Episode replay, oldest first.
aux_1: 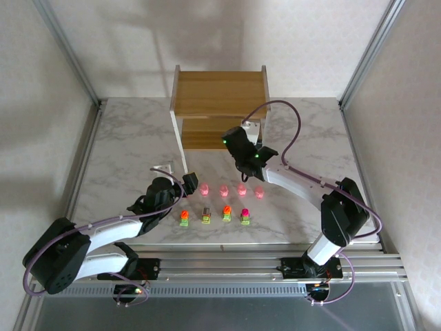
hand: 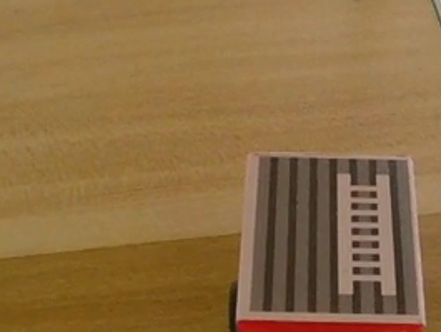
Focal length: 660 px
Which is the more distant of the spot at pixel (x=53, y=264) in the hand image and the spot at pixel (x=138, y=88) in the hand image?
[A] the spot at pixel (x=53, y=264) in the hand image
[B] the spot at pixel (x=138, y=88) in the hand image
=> B
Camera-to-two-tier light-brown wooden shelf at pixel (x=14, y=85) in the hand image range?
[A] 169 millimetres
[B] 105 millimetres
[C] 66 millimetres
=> A
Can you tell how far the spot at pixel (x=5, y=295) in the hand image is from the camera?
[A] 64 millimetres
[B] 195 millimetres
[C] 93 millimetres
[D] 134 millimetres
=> D
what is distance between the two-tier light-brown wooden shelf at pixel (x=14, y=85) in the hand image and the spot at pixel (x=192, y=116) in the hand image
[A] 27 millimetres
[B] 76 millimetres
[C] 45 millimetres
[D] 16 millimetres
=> C
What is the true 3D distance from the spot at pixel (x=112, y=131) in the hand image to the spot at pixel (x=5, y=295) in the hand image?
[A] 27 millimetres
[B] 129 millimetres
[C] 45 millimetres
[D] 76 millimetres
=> C
